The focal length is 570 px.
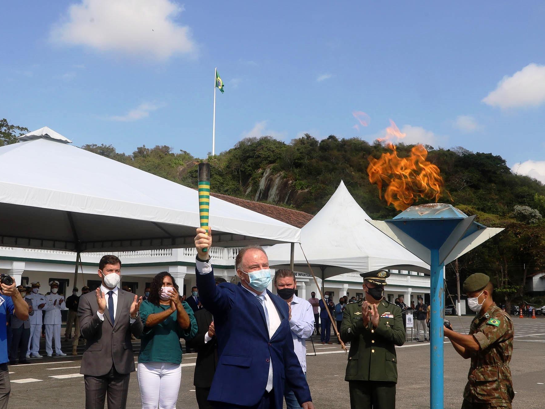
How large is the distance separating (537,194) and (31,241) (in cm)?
6103

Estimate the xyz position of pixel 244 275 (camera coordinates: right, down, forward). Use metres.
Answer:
(-0.18, 0.46, 3.74)

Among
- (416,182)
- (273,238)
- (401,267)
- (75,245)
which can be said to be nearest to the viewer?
(416,182)

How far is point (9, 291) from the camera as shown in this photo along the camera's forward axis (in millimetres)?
4581

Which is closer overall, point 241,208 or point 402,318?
point 402,318

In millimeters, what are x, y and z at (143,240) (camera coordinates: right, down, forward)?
(-3800, 1044, 16863)

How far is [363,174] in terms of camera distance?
67634mm

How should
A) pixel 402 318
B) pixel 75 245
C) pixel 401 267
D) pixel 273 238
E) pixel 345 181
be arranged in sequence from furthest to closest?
pixel 345 181
pixel 401 267
pixel 75 245
pixel 273 238
pixel 402 318

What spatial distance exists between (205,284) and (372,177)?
6081mm

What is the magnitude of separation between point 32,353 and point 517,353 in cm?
1415

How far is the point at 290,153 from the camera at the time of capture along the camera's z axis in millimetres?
73364

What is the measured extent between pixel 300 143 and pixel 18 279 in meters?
53.3

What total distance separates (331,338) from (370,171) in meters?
17.1

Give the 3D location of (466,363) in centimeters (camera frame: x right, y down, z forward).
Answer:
(495, 405, 1462)

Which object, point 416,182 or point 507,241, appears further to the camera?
point 507,241

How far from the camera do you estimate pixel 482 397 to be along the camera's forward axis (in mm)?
4351

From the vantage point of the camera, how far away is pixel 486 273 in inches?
2517

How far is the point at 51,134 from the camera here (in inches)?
539

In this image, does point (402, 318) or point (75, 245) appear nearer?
point (402, 318)

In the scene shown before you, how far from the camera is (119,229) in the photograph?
15967 mm

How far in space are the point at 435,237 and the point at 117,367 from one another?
11.0 ft

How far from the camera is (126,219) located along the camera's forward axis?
14675 mm

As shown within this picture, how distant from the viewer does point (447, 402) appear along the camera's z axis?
897 cm
